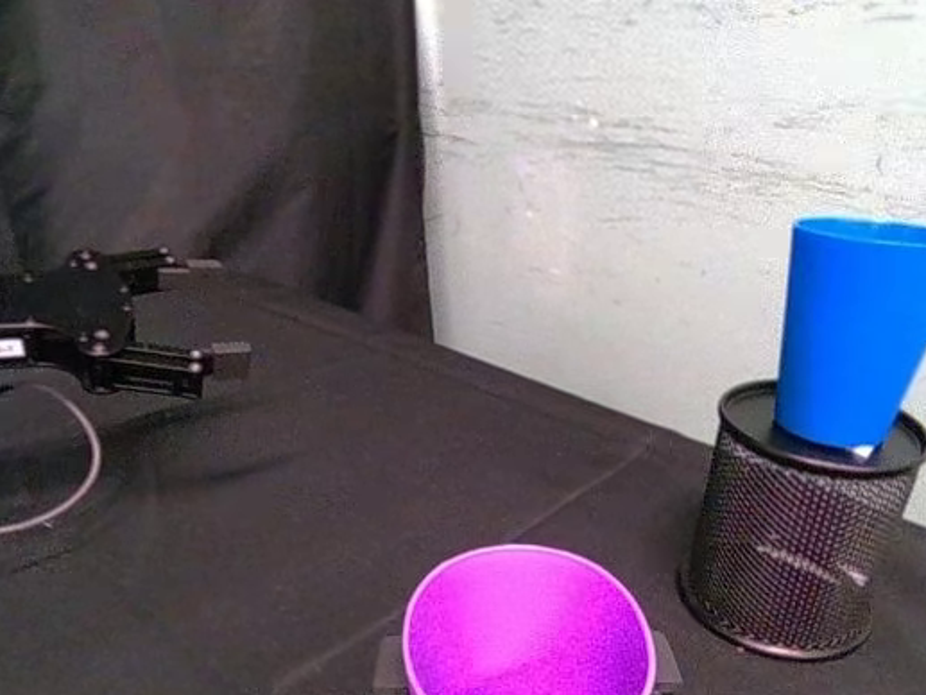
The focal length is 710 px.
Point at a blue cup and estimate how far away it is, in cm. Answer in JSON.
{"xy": [873, 285], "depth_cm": 24.6}
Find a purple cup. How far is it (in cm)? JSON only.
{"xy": [527, 643], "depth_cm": 17.1}
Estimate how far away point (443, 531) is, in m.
0.39
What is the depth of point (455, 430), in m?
0.49
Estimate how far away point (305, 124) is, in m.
0.83
